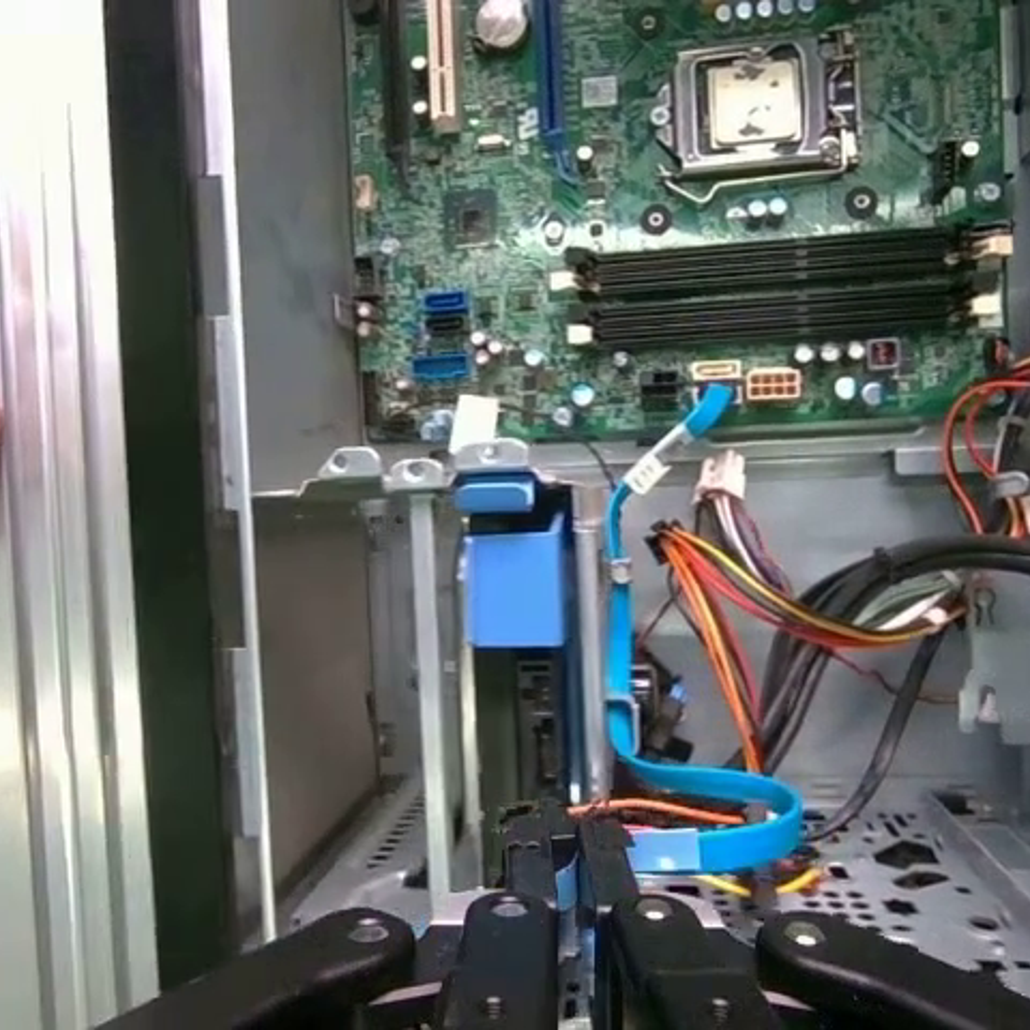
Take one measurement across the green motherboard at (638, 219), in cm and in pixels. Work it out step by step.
True span ≈ 24.8 cm
Endpoints: (355, 219), (1007, 219)
Span in the image = 1007 − 355 = 652 px
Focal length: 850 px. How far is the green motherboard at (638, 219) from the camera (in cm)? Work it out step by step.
Depth = focal length × true span / span in the image = 850 × 24.8 / 652 = 32.3 cm
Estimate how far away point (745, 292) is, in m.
0.32
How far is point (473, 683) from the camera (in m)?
0.20
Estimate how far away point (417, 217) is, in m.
0.34
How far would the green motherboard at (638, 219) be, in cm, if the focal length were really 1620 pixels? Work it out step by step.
Depth = focal length × true span / span in the image = 1620 × 24.8 / 652 = 61.6 cm
